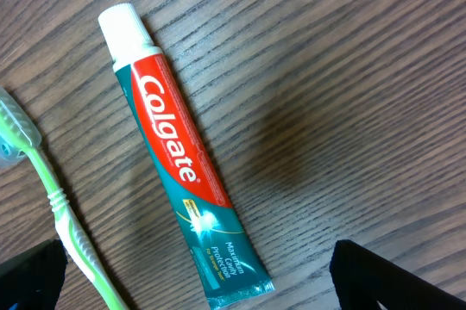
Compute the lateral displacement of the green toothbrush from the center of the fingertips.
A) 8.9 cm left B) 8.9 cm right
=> A
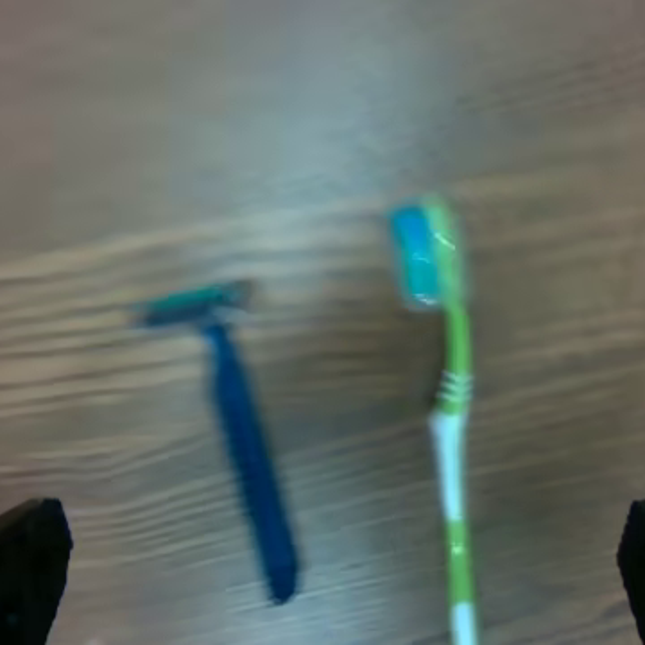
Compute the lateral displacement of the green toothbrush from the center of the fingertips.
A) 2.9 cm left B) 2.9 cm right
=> B
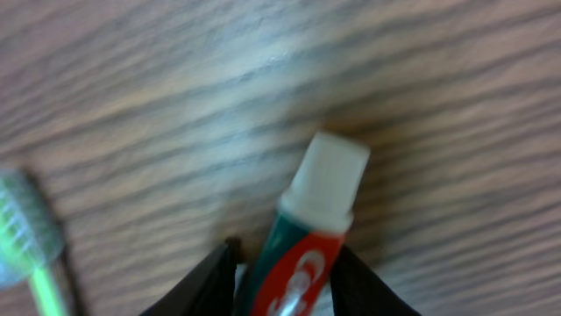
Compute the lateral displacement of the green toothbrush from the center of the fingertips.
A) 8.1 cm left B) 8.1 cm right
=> A
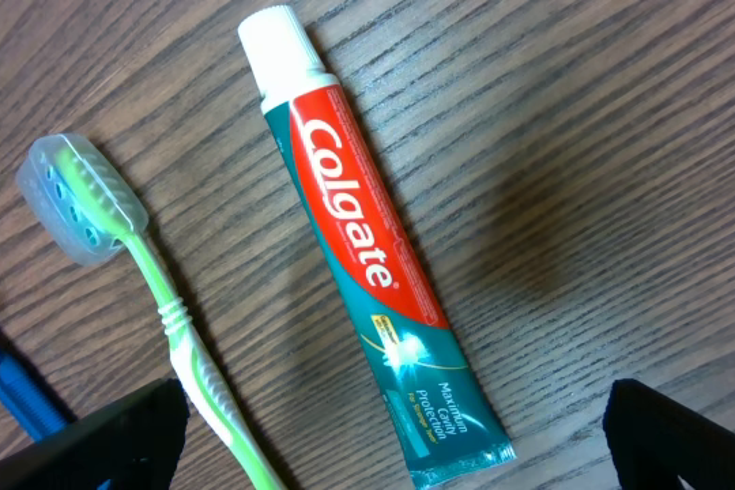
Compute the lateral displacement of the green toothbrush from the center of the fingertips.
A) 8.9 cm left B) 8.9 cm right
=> A
